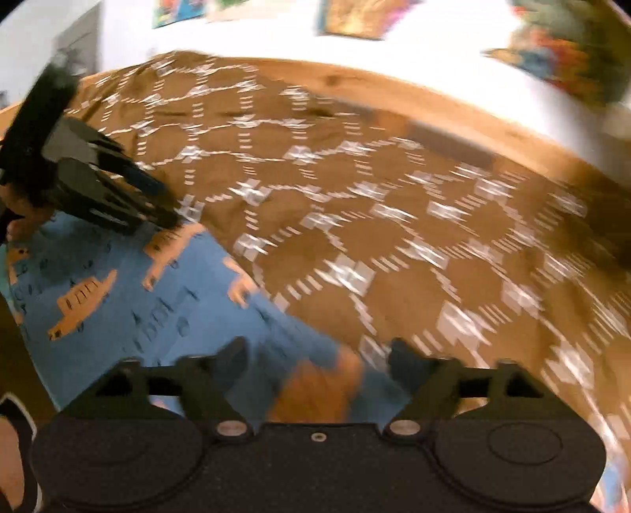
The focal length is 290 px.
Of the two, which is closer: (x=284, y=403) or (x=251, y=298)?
(x=284, y=403)

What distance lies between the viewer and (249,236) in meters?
0.279

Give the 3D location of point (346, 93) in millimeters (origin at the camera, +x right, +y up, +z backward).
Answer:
(41, 273, -392)

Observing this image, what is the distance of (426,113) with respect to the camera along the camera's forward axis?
35.7cm

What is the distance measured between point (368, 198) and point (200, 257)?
0.631 ft

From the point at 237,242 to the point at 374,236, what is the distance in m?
0.128

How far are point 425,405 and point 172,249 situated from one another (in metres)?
0.248

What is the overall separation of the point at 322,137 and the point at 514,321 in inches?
12.62

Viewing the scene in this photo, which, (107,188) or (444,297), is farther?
(444,297)

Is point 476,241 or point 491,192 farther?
point 491,192

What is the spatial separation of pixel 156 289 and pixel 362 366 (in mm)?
179

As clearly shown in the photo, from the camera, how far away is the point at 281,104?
0.375 meters

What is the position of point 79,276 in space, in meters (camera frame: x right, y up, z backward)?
(-0.247, -0.005, -0.229)

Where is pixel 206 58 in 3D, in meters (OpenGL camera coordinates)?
(-0.192, 0.363, -0.377)

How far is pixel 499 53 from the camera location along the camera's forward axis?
28.9 centimetres

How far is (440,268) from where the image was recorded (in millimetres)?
225

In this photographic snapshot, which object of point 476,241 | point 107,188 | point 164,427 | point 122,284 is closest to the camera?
point 164,427

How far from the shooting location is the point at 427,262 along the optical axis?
22.9cm

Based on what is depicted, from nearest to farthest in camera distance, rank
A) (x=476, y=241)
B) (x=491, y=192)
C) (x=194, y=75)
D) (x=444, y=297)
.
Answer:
(x=444, y=297) → (x=476, y=241) → (x=491, y=192) → (x=194, y=75)

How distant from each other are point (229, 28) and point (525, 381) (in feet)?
2.396

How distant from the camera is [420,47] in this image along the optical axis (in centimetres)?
34.6

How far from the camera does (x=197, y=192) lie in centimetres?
29.4

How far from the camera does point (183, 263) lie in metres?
0.238
